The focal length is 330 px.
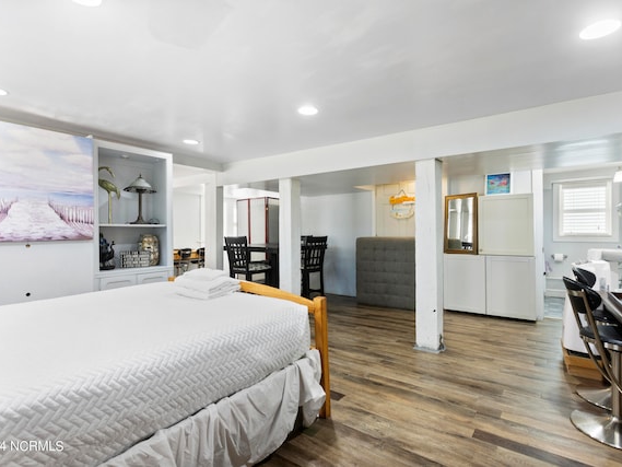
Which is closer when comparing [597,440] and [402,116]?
[597,440]

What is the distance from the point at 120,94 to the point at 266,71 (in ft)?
3.91

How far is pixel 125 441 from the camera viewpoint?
123cm

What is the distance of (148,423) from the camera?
1.30 m

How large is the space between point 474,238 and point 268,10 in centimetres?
431

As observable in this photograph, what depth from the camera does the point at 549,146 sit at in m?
2.78

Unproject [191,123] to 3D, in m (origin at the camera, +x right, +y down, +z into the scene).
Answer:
(-1.12, -1.04, 3.15)

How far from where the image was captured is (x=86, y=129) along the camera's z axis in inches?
131

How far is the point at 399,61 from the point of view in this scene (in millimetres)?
1986

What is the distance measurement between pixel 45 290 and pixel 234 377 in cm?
237

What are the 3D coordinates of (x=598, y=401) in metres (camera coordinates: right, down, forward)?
(2.00, 1.17, 2.29)

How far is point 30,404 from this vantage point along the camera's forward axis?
1042 mm

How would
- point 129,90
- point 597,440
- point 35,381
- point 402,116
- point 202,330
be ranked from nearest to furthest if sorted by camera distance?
1. point 35,381
2. point 202,330
3. point 597,440
4. point 129,90
5. point 402,116

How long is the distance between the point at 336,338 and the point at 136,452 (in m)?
2.78

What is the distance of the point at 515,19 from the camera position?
1.58 metres

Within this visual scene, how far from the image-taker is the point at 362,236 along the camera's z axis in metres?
6.24

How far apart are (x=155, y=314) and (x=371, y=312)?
146 inches

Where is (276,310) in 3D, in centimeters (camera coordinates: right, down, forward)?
(-21, 46, 200)

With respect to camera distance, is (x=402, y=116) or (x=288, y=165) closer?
(x=402, y=116)

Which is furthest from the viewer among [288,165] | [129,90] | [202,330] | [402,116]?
[288,165]

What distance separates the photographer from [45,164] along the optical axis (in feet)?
9.48

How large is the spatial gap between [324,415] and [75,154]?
3047 mm

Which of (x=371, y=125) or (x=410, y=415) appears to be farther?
(x=371, y=125)
